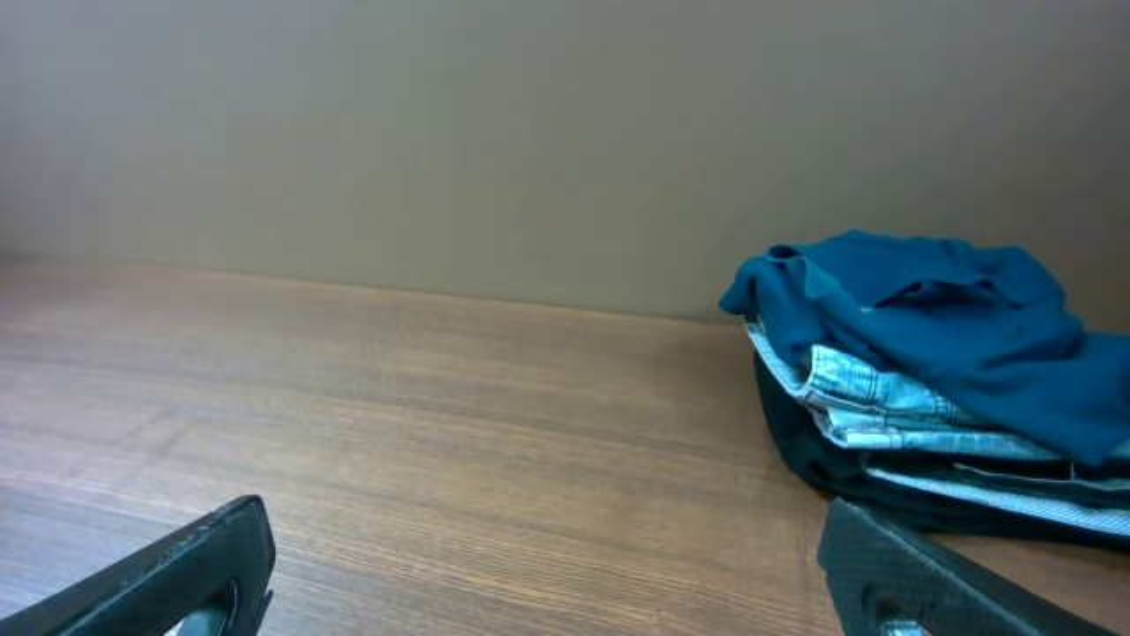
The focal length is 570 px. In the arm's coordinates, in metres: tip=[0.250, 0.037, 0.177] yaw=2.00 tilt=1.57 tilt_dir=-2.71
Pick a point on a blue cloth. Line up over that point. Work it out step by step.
Blue cloth: at (940, 310)
Going straight down, the gripper lands: below the image
Offset right in the image ≈ 0.266 m
Offset up in the image ≈ 0.295 m
Image right, in the arm's axes = (cos(yaw), sin(yaw)) = (cos(2.00), sin(2.00)) = (-0.416, 0.909)
Image up, in the arm's axes = (-sin(yaw), cos(yaw)) = (-0.909, -0.416)
Move = offset right * image right + offset up * image up = 0.266 * (-0.416, 0.909) + 0.295 * (-0.909, -0.416) = (-0.379, 0.119) m
Goal = tip + move = (0.250, 0.037) + (-0.379, 0.119) = (-0.129, 0.156) m
Length of the move = sqrt((-0.379)^2 + 0.119^2) = 0.397 m
Lined up to begin with (within 0.02 m)? 0.397 >= 0.02, so no
